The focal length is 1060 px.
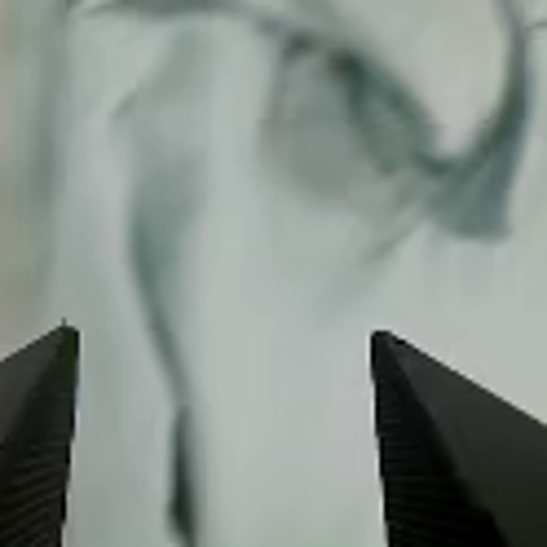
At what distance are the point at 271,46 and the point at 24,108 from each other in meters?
0.093

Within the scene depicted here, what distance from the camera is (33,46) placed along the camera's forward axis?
0.313m

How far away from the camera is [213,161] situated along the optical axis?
14.36 inches

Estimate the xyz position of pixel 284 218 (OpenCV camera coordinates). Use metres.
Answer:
(0.004, -0.020, 0.391)

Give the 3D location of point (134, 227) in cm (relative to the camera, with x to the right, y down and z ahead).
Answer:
(-4.6, -1.5, 35.3)

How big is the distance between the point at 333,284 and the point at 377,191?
4.0cm

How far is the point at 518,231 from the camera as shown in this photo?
471 mm

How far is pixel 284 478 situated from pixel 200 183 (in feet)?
0.439

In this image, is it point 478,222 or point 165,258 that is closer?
point 165,258

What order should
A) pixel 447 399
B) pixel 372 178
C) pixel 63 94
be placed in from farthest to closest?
1. pixel 372 178
2. pixel 63 94
3. pixel 447 399

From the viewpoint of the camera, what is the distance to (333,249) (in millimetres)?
410

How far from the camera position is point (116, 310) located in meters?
0.359

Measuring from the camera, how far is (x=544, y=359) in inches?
20.04

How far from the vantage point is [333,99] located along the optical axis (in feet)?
1.271

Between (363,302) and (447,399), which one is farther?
(363,302)

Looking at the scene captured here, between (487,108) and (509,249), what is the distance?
0.069 meters

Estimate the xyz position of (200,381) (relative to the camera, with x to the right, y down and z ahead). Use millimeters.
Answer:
(-27, 39, 390)

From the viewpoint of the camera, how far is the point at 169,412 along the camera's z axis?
1.265 feet

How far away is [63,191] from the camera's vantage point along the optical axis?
0.334m

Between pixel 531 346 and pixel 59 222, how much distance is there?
0.835 ft

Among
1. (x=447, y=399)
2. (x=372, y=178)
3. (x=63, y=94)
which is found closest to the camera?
(x=447, y=399)

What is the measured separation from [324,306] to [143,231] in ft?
0.298
